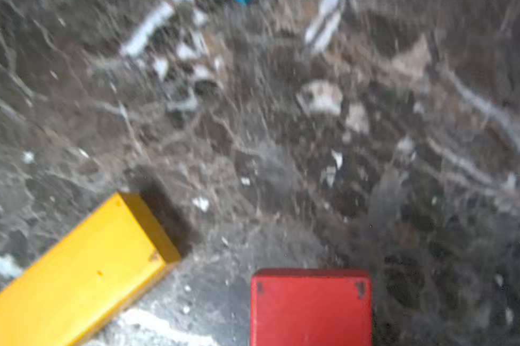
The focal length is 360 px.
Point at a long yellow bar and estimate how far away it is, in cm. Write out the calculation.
Position in the image: (50, 310)
Edges: (27, 269), (86, 340)
Size in the image = sqrt((86 - 27)^2 + (340 - 269)^2) = 92 px
Real size ≈ 3.1 cm
Distance = focal length * real size / size in the image = 360 * 3.1 / 92 = 12.1 cm
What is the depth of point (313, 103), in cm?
13.5
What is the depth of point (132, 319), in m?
0.135
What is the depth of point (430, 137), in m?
0.132
